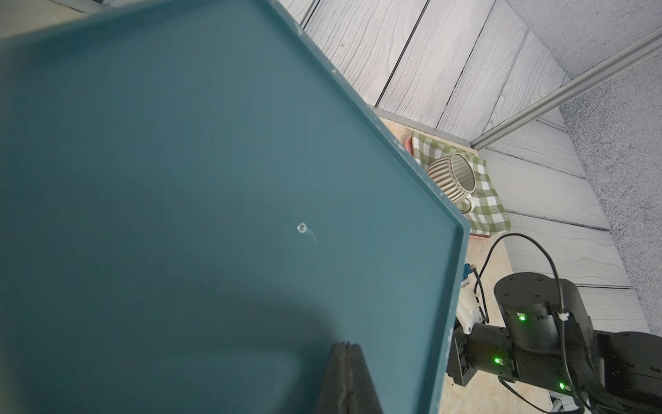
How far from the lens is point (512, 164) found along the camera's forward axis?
681 millimetres

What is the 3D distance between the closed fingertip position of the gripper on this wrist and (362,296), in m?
0.021

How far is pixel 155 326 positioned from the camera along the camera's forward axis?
64 mm

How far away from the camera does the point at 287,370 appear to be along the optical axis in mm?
78

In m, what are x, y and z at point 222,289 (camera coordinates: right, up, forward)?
(-0.036, -0.024, 0.075)

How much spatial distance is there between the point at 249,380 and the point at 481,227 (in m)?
0.676

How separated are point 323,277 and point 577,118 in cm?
88.5

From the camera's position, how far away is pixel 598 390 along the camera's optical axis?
21.2 centimetres

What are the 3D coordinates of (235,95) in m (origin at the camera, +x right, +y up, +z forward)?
(-0.042, 0.046, 0.100)

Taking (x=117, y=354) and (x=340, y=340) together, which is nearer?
(x=117, y=354)

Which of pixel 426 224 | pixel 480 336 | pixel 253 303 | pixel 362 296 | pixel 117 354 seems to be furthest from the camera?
pixel 480 336

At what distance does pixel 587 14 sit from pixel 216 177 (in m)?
0.741

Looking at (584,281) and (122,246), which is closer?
(122,246)

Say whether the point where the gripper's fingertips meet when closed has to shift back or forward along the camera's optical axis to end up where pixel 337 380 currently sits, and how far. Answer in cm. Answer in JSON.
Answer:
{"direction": "back", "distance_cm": 2.4}

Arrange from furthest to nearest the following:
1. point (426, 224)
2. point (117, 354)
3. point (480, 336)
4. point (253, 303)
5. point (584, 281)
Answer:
point (584, 281) > point (480, 336) > point (426, 224) > point (253, 303) > point (117, 354)

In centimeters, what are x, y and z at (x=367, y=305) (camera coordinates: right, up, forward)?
(1.5, -4.0, 10.5)

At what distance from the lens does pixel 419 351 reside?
0.372ft

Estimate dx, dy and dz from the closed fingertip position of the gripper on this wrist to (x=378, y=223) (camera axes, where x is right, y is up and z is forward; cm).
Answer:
(2.4, 4.3, 3.1)

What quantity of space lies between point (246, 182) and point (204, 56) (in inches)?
2.08

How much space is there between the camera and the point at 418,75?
0.520m

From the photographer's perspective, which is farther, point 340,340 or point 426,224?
point 426,224

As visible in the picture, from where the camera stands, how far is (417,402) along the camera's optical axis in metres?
0.107

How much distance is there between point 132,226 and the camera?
6.8 centimetres

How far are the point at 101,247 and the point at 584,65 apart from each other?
881mm

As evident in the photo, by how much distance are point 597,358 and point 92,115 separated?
40.3 centimetres

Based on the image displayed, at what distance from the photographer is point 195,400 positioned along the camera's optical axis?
2.51 inches

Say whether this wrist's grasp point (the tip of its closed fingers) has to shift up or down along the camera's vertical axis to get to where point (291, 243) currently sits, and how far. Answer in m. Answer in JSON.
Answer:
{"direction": "up", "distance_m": 0.038}
